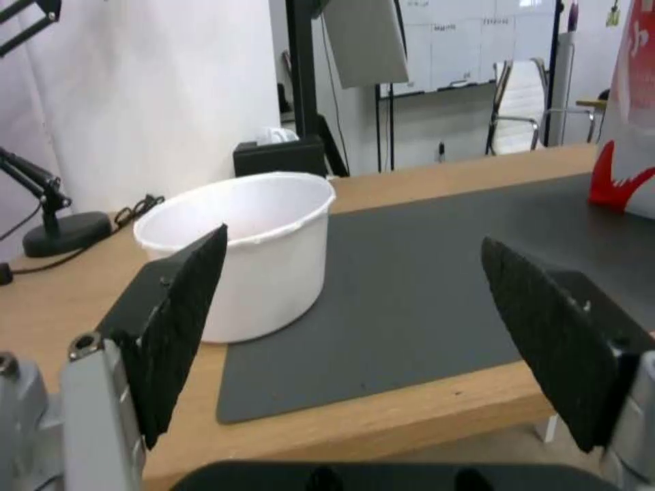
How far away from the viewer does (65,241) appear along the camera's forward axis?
2.019 feet

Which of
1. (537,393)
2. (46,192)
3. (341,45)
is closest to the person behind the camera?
(537,393)

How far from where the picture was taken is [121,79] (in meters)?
0.765

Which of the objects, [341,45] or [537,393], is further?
[341,45]

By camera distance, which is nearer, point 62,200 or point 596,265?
point 596,265

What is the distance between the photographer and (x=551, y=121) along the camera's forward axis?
3161 millimetres

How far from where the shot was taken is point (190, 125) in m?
0.810

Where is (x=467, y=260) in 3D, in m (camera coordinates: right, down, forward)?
(0.187, 0.016, 0.442)

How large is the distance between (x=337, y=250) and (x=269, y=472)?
1.498 ft

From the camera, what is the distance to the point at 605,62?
2940 millimetres

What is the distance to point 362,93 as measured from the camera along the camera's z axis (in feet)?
9.839

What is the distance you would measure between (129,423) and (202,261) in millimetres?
43

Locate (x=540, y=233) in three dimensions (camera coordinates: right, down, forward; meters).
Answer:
(0.316, -0.012, 0.487)

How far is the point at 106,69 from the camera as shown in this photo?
0.756 m

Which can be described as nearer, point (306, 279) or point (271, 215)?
point (306, 279)

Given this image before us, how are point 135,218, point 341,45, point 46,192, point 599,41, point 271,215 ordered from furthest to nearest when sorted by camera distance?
1. point 599,41
2. point 341,45
3. point 135,218
4. point 46,192
5. point 271,215

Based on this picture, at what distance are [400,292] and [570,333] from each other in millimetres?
316

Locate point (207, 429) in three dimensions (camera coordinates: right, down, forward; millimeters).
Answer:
(-97, 113, 269)

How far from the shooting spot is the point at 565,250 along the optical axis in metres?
0.442

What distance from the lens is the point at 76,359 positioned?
7.0 cm

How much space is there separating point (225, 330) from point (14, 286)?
0.430 meters

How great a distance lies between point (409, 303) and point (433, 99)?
3.103m

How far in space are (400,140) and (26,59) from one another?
2862 millimetres
